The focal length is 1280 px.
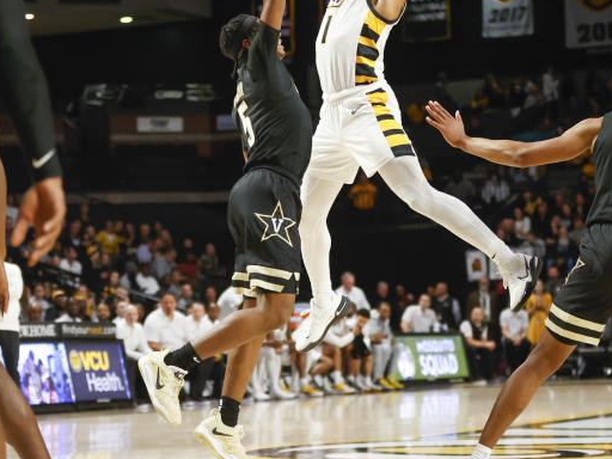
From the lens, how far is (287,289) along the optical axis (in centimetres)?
648

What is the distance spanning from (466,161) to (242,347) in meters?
22.2

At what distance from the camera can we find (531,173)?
27.6m

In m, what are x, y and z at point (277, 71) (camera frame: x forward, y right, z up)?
(6.41, -0.14, 0.79)

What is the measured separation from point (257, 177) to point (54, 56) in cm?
2614

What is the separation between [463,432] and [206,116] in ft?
71.6

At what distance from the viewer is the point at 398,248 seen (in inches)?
1085

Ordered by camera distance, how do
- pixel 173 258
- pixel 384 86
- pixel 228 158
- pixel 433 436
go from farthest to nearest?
pixel 228 158 > pixel 173 258 > pixel 433 436 > pixel 384 86

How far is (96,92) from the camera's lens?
102ft

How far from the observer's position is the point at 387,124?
695 cm

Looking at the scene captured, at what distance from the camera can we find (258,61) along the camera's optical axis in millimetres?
6345

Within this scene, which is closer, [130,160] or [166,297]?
[166,297]

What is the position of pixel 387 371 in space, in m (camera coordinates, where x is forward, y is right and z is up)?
(20.24, 1.30, -2.24)

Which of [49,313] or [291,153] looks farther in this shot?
[49,313]

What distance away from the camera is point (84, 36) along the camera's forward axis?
31377mm

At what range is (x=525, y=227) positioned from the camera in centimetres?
2488

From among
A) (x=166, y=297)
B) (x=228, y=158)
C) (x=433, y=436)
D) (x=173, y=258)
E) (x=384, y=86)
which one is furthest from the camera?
(x=228, y=158)

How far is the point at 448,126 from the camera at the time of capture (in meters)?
6.14

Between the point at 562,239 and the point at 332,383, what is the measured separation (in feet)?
23.3

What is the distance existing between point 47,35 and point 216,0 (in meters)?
4.75

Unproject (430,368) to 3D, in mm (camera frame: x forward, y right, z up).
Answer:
(21103, 2063, -2299)

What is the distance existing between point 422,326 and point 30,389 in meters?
9.17

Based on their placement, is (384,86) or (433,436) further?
(433,436)
